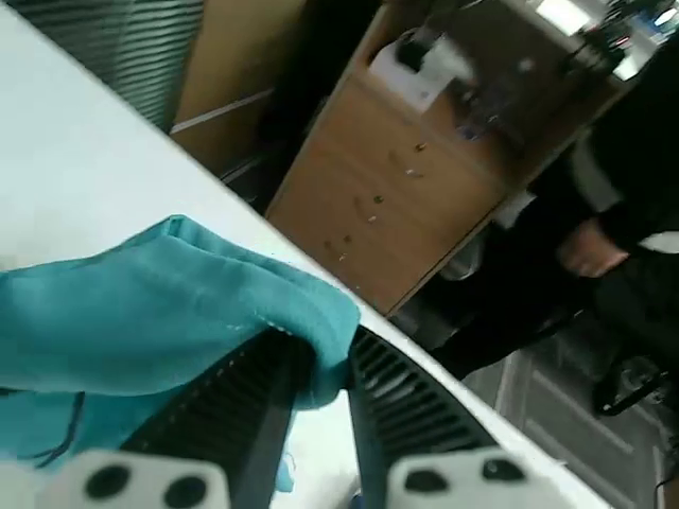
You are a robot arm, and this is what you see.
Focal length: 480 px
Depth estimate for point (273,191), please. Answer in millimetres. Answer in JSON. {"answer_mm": 2029}
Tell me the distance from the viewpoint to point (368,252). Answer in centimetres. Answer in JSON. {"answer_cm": 163.0}
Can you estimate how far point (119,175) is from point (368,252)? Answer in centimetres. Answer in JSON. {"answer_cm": 116.9}
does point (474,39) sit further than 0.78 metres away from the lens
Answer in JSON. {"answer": true}
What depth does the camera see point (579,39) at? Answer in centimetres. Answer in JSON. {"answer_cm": 118.0}
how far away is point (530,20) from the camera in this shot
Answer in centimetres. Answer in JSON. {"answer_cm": 122.2}
